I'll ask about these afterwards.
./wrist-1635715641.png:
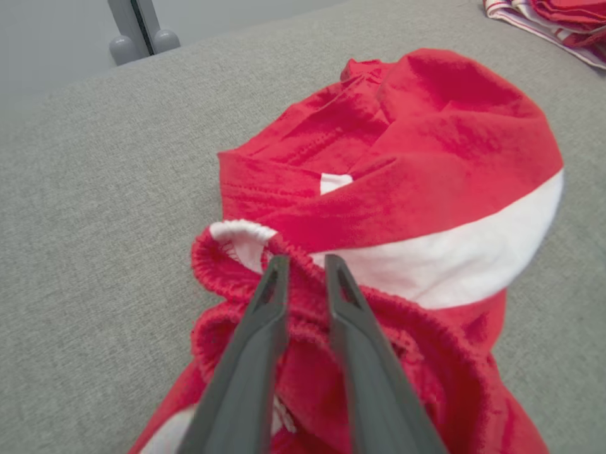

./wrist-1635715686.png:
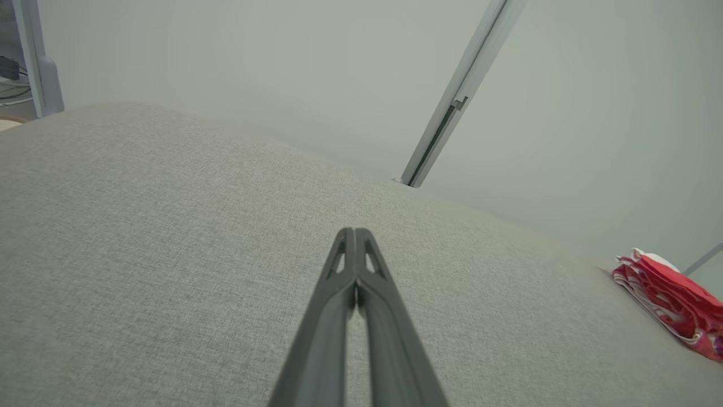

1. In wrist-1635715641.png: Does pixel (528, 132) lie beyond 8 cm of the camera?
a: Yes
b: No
a
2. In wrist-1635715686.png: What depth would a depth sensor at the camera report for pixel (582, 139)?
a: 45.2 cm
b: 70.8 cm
b
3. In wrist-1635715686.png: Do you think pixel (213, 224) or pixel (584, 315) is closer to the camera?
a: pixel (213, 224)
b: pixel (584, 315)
a
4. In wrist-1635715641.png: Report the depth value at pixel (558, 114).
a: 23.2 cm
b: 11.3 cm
a
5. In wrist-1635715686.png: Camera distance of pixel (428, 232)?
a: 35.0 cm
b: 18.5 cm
a
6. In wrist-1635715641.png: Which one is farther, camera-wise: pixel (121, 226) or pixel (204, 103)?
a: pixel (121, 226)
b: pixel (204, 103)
b
